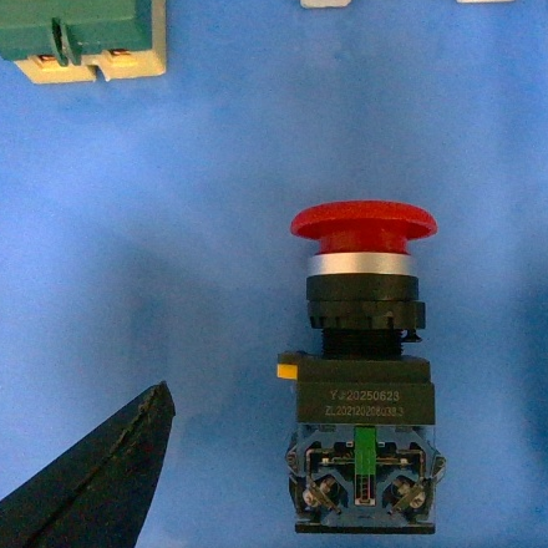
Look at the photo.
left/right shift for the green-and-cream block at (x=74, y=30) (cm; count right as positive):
-7.6
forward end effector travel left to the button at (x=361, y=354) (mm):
17
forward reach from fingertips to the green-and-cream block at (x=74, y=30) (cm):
7.4
